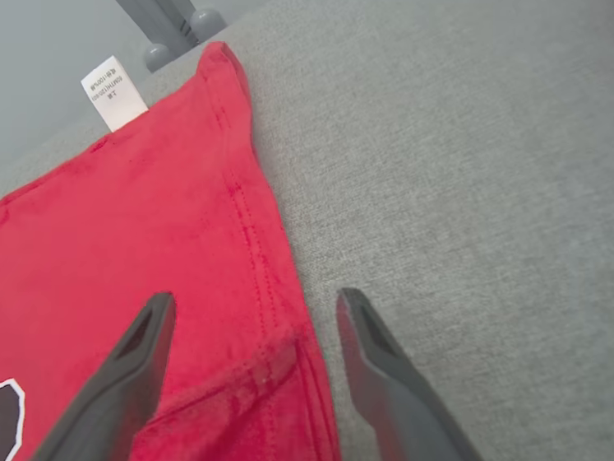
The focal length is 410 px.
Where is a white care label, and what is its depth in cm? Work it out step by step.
Pixel: (110, 88)
Endpoints: (94, 106), (131, 81)
Size in the image = √((131 − 94)² + (106 − 81)²) = 45 px
Actual size ≈ 2.5 cm
Distance from the camera = focal length × actual size ÷ size in the image = 410 × 2.5 ÷ 45 = 22.8 cm
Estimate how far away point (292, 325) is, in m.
0.13
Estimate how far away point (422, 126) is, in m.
0.14
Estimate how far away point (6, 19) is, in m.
0.47
